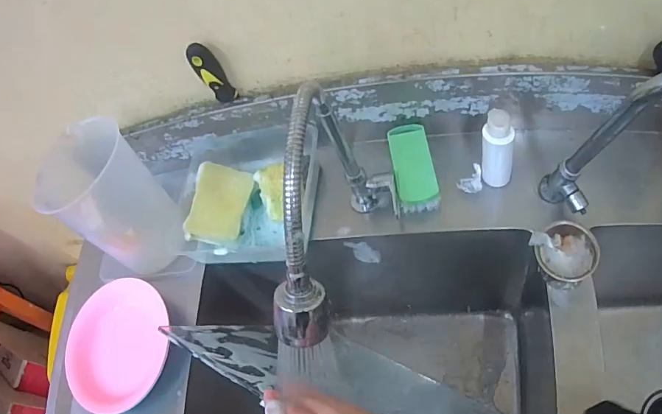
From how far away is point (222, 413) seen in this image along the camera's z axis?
622 millimetres

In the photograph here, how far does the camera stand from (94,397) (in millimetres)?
537

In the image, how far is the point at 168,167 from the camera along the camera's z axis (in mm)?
721

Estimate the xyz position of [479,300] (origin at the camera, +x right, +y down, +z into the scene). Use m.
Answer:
(0.272, 0.165, 0.787)

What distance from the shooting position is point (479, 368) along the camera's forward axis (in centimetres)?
74.3

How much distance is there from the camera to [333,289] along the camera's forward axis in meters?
0.87

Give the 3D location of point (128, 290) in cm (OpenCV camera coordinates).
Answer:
(-29.5, 11.1, 60.4)

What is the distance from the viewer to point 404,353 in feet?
2.60

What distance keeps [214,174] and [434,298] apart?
45.6 centimetres

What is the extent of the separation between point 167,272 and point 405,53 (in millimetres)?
456

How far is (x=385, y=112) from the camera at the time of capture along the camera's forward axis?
610 millimetres

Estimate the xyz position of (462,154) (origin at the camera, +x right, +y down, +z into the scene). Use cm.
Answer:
(18.3, -7.9, 62.2)

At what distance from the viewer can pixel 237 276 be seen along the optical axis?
0.68 meters

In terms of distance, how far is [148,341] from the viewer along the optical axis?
0.56 meters
